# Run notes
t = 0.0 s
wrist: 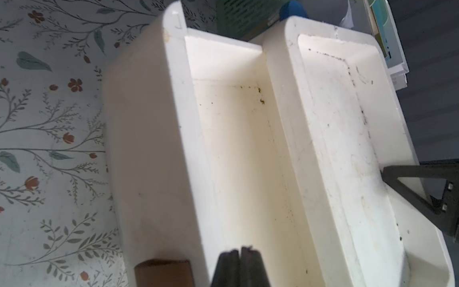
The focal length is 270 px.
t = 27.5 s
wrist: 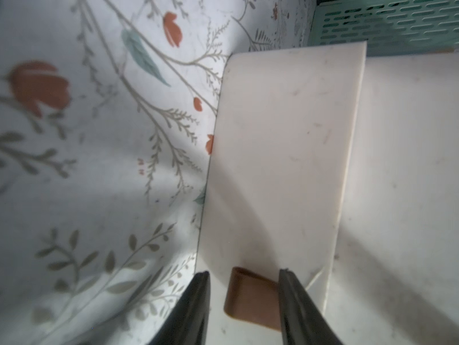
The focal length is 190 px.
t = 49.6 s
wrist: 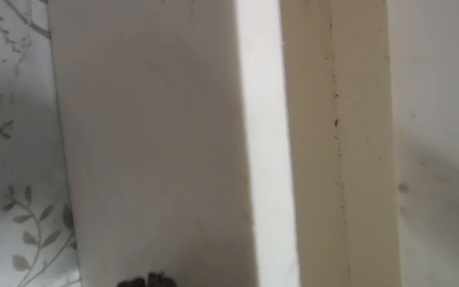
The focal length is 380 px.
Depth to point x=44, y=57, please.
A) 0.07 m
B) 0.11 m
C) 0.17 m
B)

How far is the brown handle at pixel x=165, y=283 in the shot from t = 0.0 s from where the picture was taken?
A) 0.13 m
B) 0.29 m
A)

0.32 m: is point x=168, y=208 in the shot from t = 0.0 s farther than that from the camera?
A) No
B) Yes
A)

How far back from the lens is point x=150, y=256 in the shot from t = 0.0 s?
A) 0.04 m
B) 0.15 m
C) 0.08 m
B)

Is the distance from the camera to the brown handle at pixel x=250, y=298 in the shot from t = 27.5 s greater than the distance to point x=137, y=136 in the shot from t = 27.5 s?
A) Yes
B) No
A)

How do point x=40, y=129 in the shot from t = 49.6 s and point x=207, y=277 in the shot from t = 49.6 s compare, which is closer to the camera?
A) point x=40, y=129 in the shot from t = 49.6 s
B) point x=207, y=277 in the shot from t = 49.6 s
B)

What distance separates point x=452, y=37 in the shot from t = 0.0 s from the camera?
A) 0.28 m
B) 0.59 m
B)

